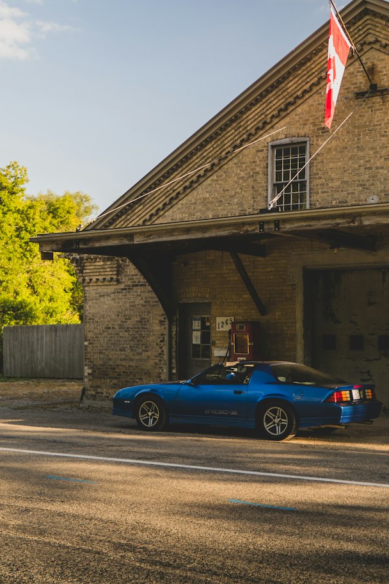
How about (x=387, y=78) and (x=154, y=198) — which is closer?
(x=387, y=78)

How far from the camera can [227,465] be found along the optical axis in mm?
9592

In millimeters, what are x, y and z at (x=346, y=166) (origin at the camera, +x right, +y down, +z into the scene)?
(3382, -2801, 17303)

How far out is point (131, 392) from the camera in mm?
14367

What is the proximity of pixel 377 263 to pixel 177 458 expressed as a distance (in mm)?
8049

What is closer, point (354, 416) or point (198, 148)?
point (354, 416)

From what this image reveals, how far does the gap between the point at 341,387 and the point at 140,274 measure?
8.43 metres

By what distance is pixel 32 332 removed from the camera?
35.2 meters

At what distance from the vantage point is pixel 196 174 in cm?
1954

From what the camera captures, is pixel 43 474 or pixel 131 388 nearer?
pixel 43 474

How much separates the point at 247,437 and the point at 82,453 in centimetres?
342

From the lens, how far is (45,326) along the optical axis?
35021mm

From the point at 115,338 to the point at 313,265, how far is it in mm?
5695

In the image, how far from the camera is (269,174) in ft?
60.6

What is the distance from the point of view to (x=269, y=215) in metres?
14.8

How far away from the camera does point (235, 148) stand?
19.0 meters

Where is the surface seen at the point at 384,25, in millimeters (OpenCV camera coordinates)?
(4193, -5883, 17079)

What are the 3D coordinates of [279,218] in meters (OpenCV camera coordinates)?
(1.61, -1.38, 14.71)

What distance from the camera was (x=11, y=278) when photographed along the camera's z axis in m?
43.0

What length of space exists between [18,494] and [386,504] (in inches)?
139

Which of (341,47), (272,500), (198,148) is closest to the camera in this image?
(272,500)

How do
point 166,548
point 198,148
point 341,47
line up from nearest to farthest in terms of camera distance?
point 166,548 → point 341,47 → point 198,148

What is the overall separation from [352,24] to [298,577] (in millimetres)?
15087
